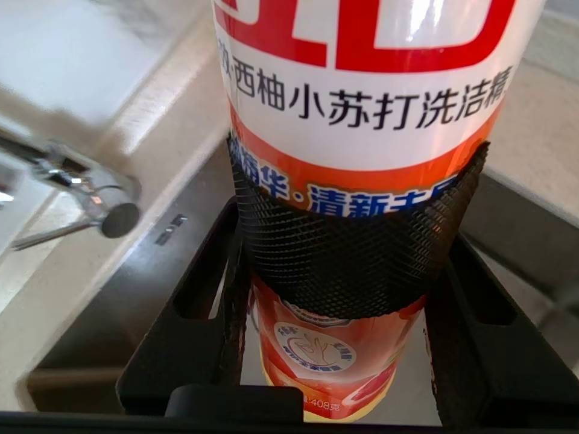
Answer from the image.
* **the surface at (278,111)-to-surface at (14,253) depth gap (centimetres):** 41.7
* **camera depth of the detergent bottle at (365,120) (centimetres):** 5.9
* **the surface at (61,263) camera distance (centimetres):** 49.8
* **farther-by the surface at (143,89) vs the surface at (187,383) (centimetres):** 40.7
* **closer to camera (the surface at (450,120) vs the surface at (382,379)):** surface at (450,120)
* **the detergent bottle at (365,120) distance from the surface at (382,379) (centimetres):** 9.2
